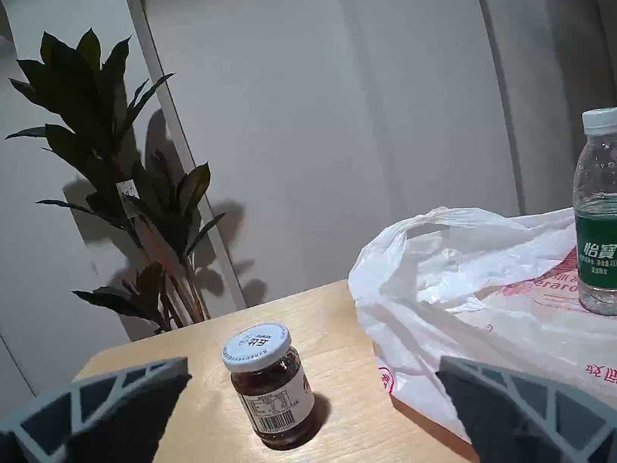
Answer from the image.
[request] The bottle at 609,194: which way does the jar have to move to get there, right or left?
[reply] right
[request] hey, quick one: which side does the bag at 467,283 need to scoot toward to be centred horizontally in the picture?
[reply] left
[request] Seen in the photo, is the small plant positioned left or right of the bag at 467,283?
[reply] left
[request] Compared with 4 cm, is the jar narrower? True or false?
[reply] false
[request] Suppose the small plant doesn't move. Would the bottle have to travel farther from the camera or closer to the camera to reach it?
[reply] farther
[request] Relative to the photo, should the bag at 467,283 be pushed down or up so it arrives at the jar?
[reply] down
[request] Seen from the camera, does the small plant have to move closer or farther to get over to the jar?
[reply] closer
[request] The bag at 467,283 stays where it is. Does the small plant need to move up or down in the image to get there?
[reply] down
